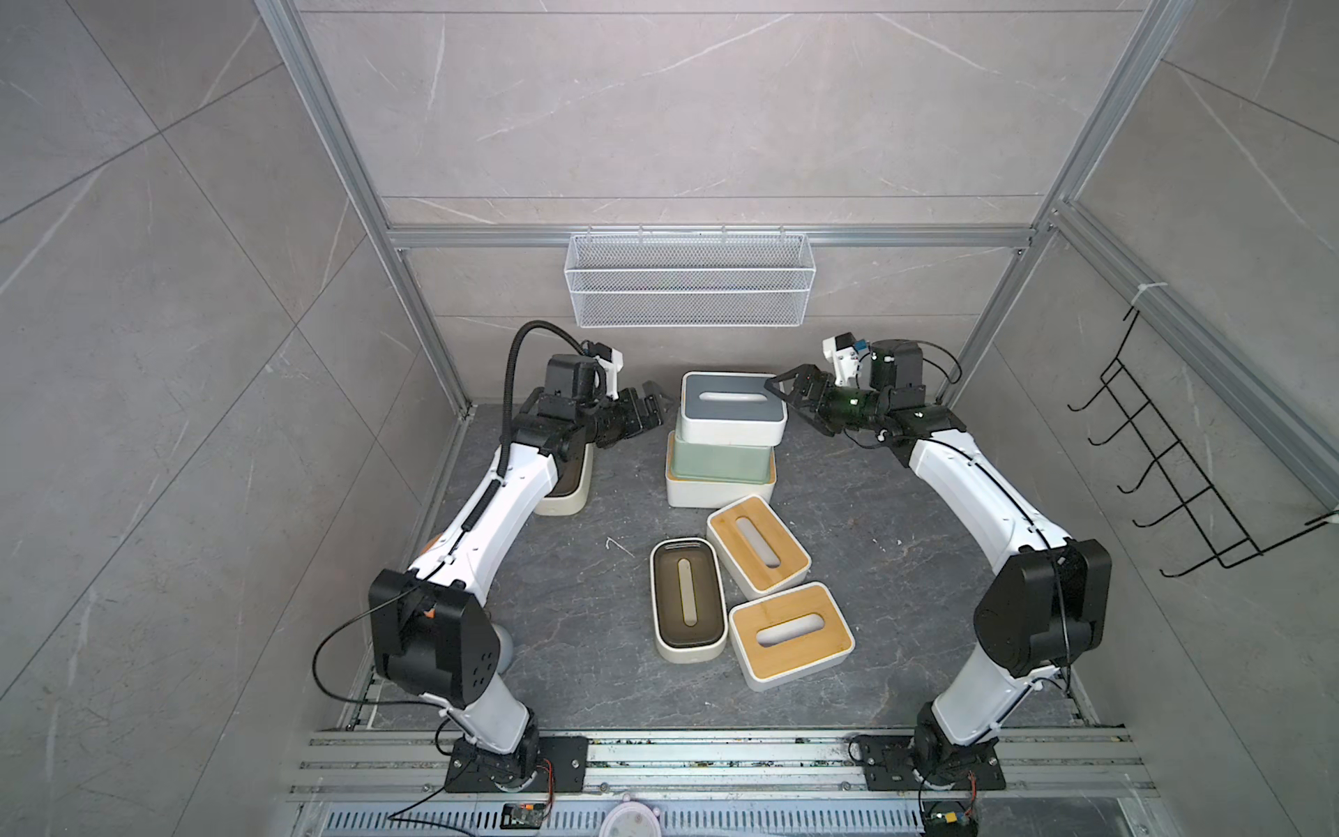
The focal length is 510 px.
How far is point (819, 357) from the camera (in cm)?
117.4
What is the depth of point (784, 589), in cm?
87.0
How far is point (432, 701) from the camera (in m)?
0.504
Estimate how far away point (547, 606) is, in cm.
91.0
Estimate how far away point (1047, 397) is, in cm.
97.7
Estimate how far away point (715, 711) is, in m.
0.802
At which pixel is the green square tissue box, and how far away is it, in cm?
(714, 462), 104.9 cm
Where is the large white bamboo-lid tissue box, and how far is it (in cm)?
(692, 494), 99.5 cm
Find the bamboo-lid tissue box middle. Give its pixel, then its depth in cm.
(747, 538), 97.5 cm
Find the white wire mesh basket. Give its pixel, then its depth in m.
(634, 288), 1.024 m
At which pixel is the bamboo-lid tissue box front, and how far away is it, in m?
(778, 638), 0.857 m
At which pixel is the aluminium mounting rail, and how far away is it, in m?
(386, 764), 0.764 m
